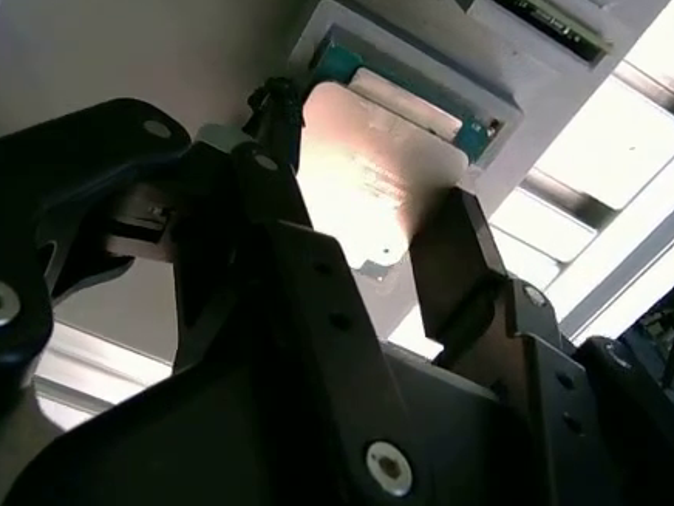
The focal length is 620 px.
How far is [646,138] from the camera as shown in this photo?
17.3 centimetres

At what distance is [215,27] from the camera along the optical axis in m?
0.146

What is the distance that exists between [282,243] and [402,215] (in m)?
0.071

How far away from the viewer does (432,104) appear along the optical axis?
0.467 ft

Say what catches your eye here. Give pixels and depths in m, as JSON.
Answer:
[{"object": "cpu", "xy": [373, 191], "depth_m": 0.153}]

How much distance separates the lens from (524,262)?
0.199 m

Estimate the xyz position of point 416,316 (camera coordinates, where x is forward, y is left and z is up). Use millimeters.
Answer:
(208, -27, -21)

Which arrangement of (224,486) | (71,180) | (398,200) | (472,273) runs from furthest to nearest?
(398,200), (472,273), (71,180), (224,486)

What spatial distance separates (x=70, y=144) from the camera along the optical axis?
0.094 metres

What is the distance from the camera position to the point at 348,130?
14.3 cm

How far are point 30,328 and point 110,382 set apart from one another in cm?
17.5

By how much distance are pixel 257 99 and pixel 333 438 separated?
96 millimetres

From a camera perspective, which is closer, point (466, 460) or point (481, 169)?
point (466, 460)

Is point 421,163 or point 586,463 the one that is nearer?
point 586,463

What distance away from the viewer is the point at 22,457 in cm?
6.5

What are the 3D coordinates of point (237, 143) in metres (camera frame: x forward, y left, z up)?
(0.122, 0.020, 0.022)

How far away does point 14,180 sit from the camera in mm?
83

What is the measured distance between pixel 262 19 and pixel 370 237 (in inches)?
2.42
